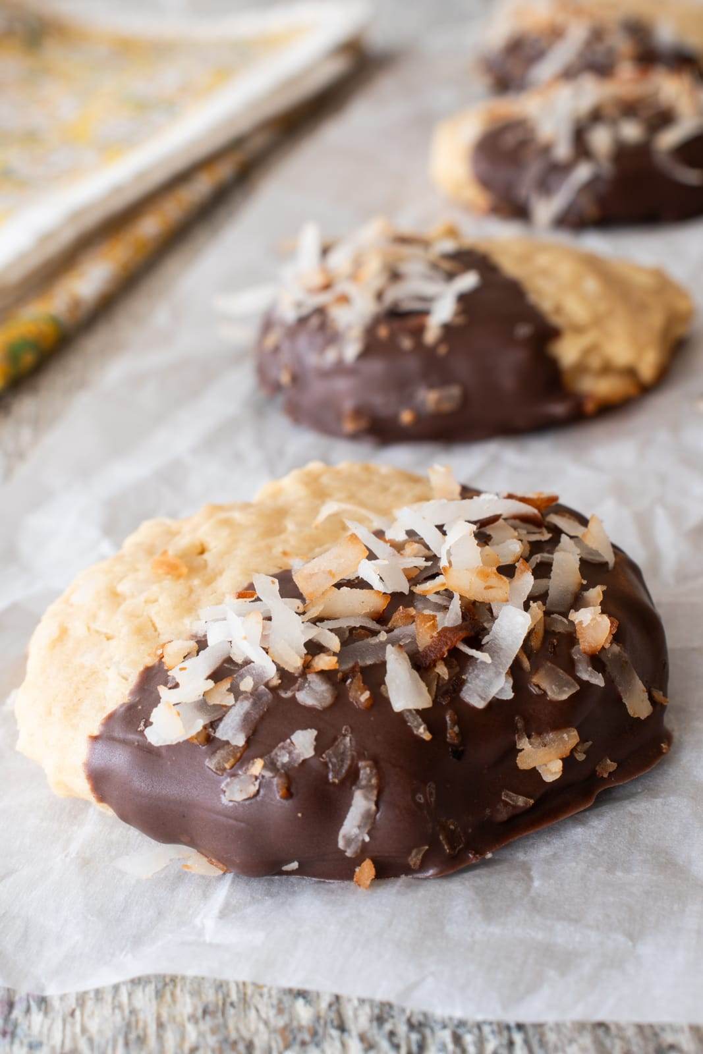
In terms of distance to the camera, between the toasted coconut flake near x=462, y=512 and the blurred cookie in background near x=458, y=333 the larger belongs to the blurred cookie in background.
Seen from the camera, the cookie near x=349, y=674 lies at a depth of 0.18 m.
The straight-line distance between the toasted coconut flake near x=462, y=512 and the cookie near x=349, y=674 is 0.03 m.
